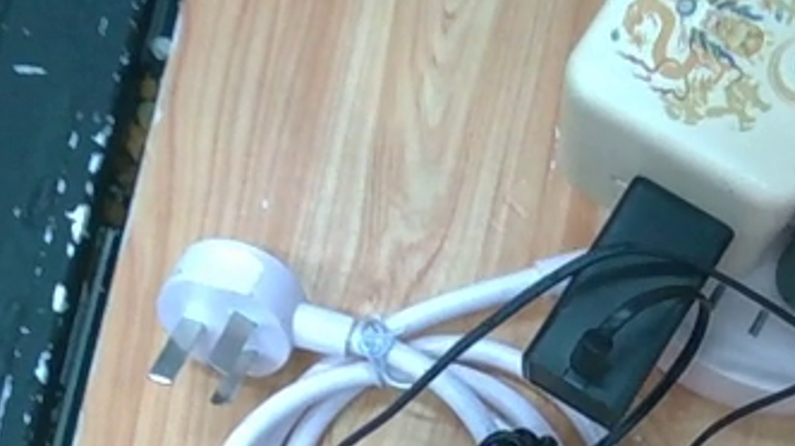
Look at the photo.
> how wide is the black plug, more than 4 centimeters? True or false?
False
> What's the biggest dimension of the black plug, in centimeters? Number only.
5.0
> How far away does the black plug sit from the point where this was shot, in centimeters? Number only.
22.0
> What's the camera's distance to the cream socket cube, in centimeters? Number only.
20.9
